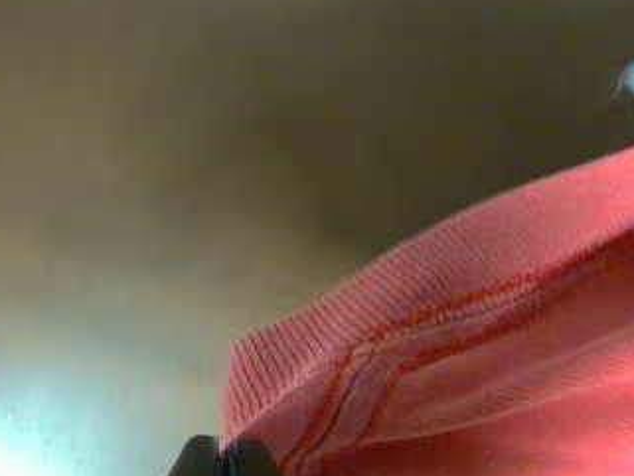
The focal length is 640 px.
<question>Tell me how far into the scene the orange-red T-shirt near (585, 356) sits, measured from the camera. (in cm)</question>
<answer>27.5 cm</answer>
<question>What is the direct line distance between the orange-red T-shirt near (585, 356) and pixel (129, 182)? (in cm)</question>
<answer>27.2 cm</answer>
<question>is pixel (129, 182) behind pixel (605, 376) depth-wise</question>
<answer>yes</answer>
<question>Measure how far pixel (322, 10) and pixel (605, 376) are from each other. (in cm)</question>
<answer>23.6 cm</answer>
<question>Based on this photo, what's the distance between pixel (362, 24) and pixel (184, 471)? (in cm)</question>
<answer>32.0 cm</answer>
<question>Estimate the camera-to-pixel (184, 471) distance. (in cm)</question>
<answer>7.8 cm</answer>
